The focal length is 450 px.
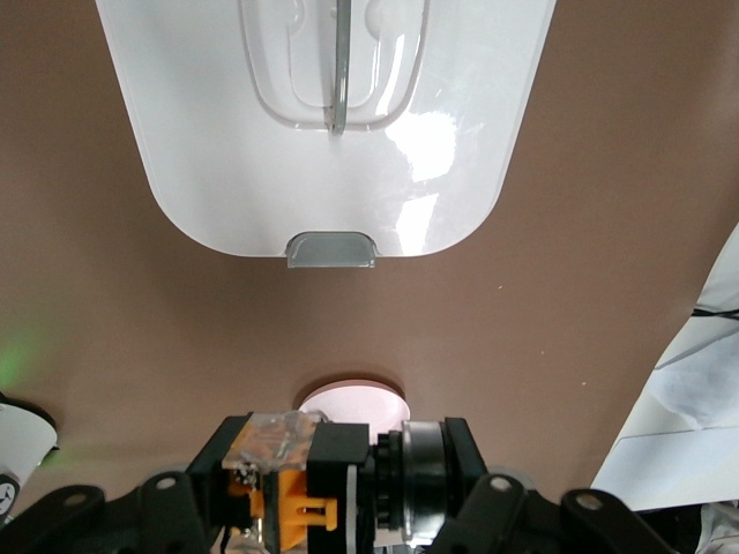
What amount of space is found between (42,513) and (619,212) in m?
0.57

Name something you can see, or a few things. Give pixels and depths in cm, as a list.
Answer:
- orange switch (316, 519): 11.7 cm

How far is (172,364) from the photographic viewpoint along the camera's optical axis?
615 millimetres

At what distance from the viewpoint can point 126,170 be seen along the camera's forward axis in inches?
16.93

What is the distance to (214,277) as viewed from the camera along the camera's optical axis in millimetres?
524

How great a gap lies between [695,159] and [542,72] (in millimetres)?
218

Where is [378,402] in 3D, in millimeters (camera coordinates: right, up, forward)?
(8, -183, 683)

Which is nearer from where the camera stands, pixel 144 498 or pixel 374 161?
pixel 144 498

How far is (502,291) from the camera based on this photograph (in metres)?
0.58

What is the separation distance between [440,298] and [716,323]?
0.44 metres

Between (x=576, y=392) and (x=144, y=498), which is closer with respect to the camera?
(x=144, y=498)

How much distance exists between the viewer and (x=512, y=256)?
54.7cm

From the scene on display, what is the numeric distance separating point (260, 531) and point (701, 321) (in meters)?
0.75

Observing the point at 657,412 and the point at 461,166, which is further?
the point at 657,412

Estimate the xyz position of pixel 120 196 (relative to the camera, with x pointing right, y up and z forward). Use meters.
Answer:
(-0.254, 0.086, 0.448)

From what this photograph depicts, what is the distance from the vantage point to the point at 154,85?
0.24 metres

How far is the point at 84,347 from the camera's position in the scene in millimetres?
579

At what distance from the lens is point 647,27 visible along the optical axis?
390mm
